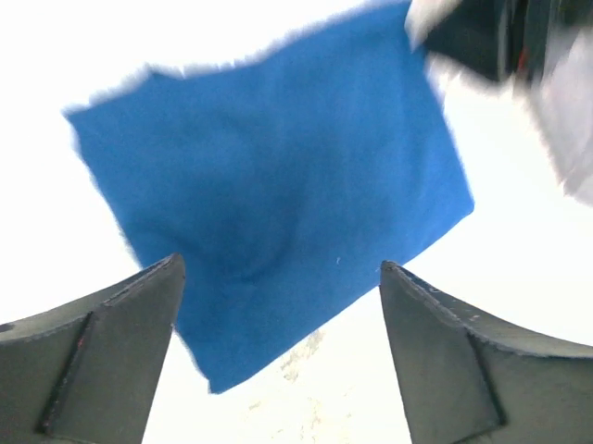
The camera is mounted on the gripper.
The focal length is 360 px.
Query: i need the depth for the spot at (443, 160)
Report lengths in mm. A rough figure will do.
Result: The image puts the spot at (443, 160) at a depth of 284mm.
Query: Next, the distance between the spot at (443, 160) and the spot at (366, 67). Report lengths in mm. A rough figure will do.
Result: Between the spot at (443, 160) and the spot at (366, 67), the distance is 93mm.
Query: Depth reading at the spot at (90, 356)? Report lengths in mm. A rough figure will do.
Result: The image puts the spot at (90, 356) at a depth of 83mm.
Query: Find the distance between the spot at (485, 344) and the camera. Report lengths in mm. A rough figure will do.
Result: The estimated depth of the spot at (485, 344) from the camera is 68mm.
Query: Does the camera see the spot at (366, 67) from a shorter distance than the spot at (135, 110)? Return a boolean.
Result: false
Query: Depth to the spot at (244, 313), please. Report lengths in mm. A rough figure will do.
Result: The spot at (244, 313) lies at roughly 235mm from the camera.
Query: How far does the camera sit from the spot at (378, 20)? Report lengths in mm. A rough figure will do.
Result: The image puts the spot at (378, 20) at a depth of 264mm.
